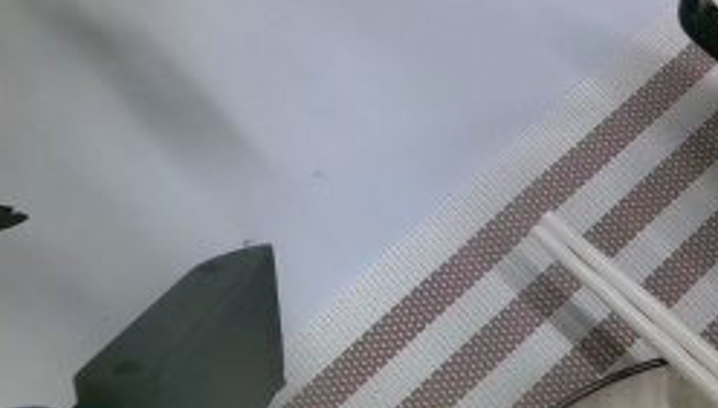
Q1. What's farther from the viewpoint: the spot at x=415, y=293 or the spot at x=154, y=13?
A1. The more distant is the spot at x=154, y=13.

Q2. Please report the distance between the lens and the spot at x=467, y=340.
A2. Somewhere near 18.6 cm.

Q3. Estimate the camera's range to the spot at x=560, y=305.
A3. Estimated at 18.3 cm.

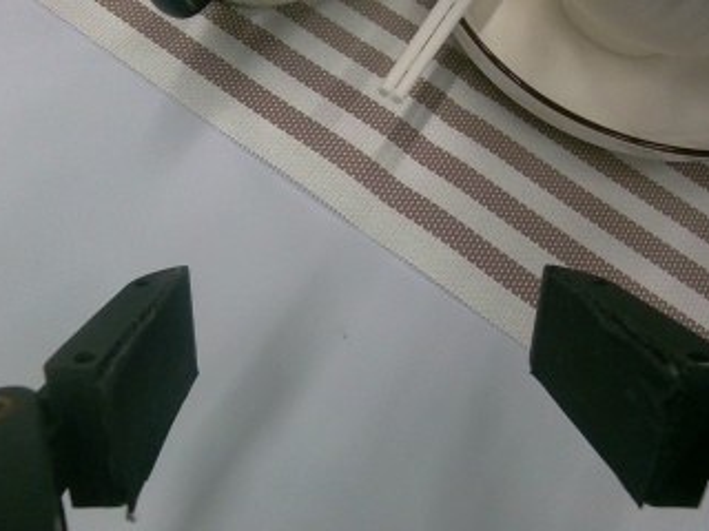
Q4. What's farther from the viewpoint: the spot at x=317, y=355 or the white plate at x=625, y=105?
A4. The more distant is the white plate at x=625, y=105.

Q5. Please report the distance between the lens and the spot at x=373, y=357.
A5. Somewhere near 16.3 cm.

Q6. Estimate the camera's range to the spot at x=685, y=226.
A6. Estimated at 20.2 cm.

